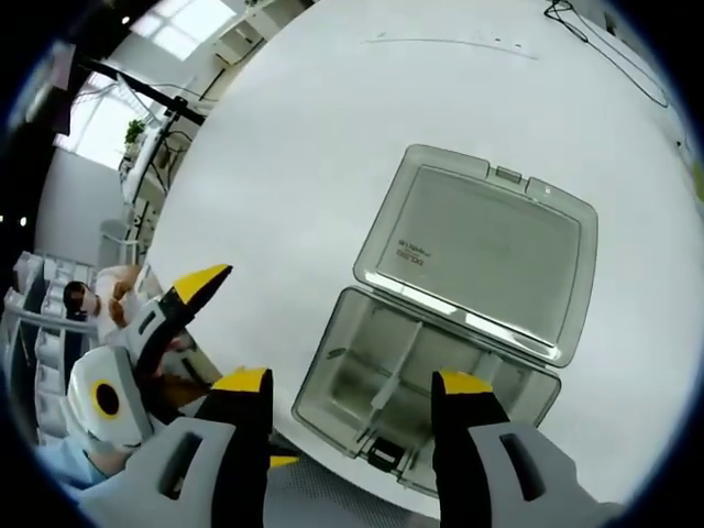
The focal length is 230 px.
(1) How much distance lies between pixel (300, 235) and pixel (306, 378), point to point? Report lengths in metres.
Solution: The straight-line distance between pixel (300, 235) and pixel (306, 378) is 0.138 m.
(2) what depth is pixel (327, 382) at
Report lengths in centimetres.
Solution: The z-distance from the camera to pixel (327, 382) is 19.2 cm.
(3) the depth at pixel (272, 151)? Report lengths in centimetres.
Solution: The distance between the lens and pixel (272, 151) is 27.7 cm.
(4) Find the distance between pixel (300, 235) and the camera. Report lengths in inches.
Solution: Pixel (300, 235) is at a depth of 9.1 in.
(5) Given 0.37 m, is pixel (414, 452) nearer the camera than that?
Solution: yes
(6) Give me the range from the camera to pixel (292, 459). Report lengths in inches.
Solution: The distance from the camera to pixel (292, 459) is 5.0 in.
